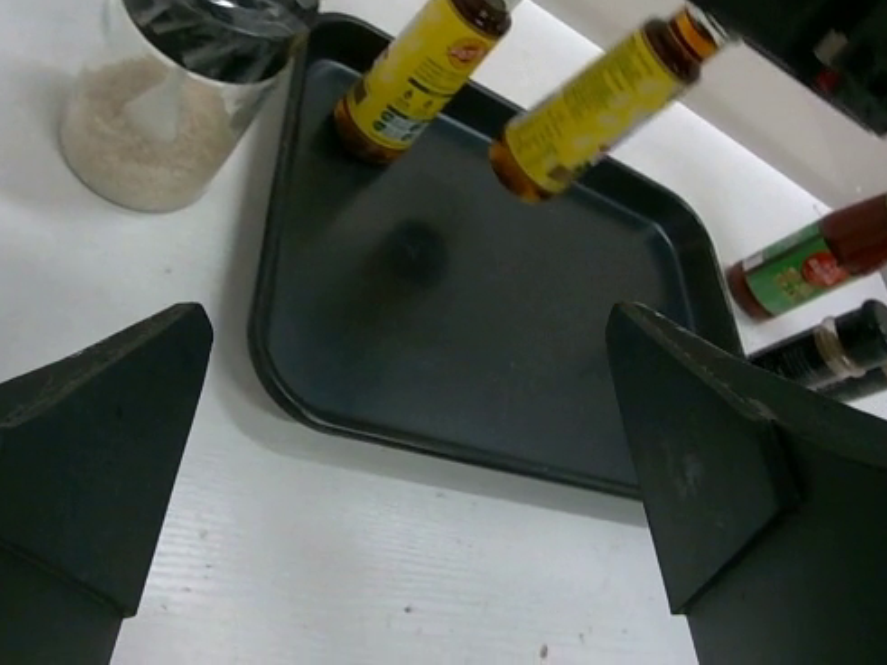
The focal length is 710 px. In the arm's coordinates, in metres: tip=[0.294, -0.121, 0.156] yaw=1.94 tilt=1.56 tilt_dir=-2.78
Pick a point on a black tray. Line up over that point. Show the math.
Black tray: at (430, 311)
Where the gripper would land: (164, 501)
Error right in the picture: about 0.109 m
Error up in the picture: about 0.115 m
Picture right, in the arm's axes = (cos(yaw), sin(yaw)) = (cos(1.94), sin(1.94)) = (-0.361, 0.933)
Picture up, in the arm's axes = (-sin(yaw), cos(yaw)) = (-0.933, -0.361)
Move = error right * picture right + error up * picture up = 0.109 * (-0.361, 0.933) + 0.115 * (-0.933, -0.361) = (-0.147, 0.060) m
Target = tip + move = (0.294, -0.121) + (-0.147, 0.060) = (0.147, -0.061) m
Length of the move = sqrt((-0.147)^2 + 0.060^2) = 0.159 m
Already lined up (within 0.02 m)? 0.159 >= 0.02, so no
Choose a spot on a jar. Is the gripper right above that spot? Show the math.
Jar: at (201, 31)
Where the gripper would land: (164, 501)
Error right in the picture: about -0.051 m (measured parallel to the ground, though from here the point appears right of the landing spot)
Error up in the picture: about 0.106 m
Picture right, in the arm's axes = (cos(yaw), sin(yaw)) = (cos(1.94), sin(1.94)) = (-0.361, 0.933)
Picture up, in the arm's axes = (-sin(yaw), cos(yaw)) = (-0.933, -0.361)
Move = error right * picture right + error up * picture up = -0.051 * (-0.361, 0.933) + 0.106 * (-0.933, -0.361) = (-0.080, -0.086) m
Target = tip + move = (0.294, -0.121) + (-0.080, -0.086) = (0.214, -0.207) m
Length of the move = sqrt((-0.080)^2 + (-0.086)^2) = 0.117 m
Lined up (within 0.02 m)? 0.117 >= 0.02, so no
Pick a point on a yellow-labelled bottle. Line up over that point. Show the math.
Yellow-labelled bottle: at (443, 46)
Where the gripper would land: (164, 501)
Error right in the picture: about 0.051 m
Error up in the picture: about 0.190 m
Picture right, in the arm's axes = (cos(yaw), sin(yaw)) = (cos(1.94), sin(1.94)) = (-0.361, 0.933)
Picture up, in the arm's axes = (-sin(yaw), cos(yaw)) = (-0.933, -0.361)
Move = error right * picture right + error up * picture up = 0.051 * (-0.361, 0.933) + 0.190 * (-0.933, -0.361) = (-0.196, -0.021) m
Target = tip + move = (0.294, -0.121) + (-0.196, -0.021) = (0.098, -0.142) m
Length of the move = sqrt((-0.196)^2 + (-0.021)^2) = 0.197 m
Already lined up (within 0.02 m)? 0.197 >= 0.02, so no
